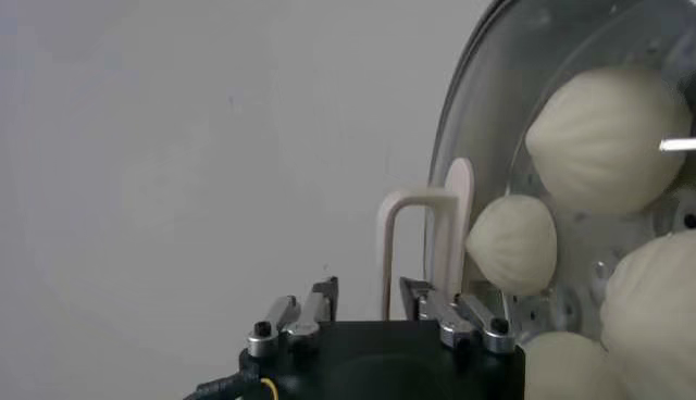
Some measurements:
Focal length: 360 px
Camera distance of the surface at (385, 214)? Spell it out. Twenty-two centimetres
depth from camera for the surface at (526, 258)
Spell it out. Twenty-four centimetres
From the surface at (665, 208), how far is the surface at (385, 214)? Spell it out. Fourteen centimetres
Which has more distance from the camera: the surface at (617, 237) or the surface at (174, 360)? The surface at (174, 360)
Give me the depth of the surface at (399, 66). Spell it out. Forty-nine centimetres
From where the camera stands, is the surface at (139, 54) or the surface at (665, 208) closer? The surface at (665, 208)
